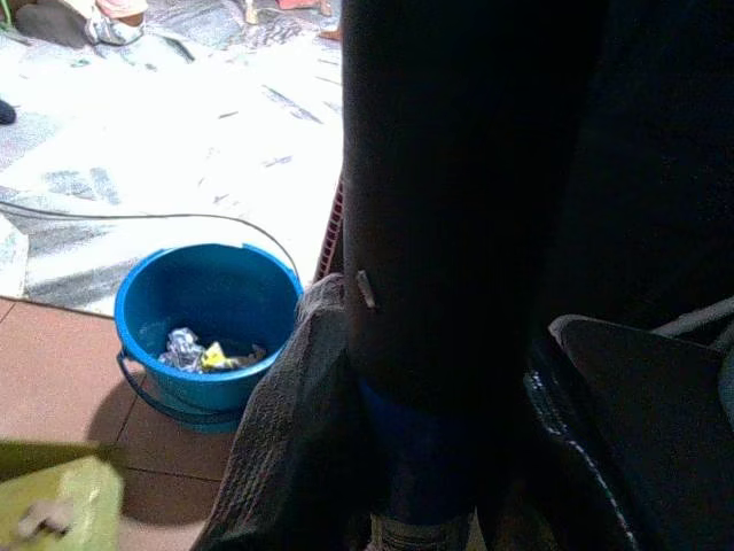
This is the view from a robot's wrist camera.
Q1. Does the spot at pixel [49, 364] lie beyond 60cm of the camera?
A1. Yes.

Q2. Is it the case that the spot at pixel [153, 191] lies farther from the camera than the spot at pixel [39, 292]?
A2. Yes.

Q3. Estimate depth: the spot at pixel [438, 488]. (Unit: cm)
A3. 6.6

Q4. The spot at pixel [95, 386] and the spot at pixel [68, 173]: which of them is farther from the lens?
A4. spot at pixel [68, 173]

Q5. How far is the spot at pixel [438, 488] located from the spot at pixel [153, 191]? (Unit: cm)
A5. 129.0

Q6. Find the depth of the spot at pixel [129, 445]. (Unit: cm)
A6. 78.4

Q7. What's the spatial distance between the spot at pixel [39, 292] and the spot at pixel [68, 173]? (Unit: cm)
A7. 38.9

